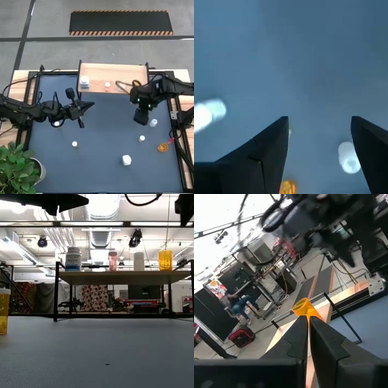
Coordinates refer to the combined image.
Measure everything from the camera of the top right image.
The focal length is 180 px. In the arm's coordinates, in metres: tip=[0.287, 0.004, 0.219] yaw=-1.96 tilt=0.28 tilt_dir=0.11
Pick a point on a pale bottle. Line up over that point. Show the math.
Pale bottle: pixel (198, 117)
Spot straight below the gripper: (330, 92)
Gap right in the picture ≈ -0.208 m
Gap up in the picture ≈ -0.036 m
Picture right, in the arm's axes = (cos(yaw), sin(yaw)) = (cos(-1.96), sin(-1.96)) = (-0.379, -0.925)
Picture up, in the arm's axes = (-sin(yaw), cos(yaw)) = (0.925, -0.379)
Move = gap right · picture right + gap up · picture up = -0.208 · (-0.379, -0.925) + (-0.036) · (0.925, -0.379) = (0.046, 0.206) m
Goal = tip + move = (0.287, 0.004) + (0.046, 0.206) = (0.333, 0.210) m
Length of the move = √(0.046² + 0.206²) = 0.211 m
Lined up already (within 0.02 m)? 0.211 ≥ 0.02, so no
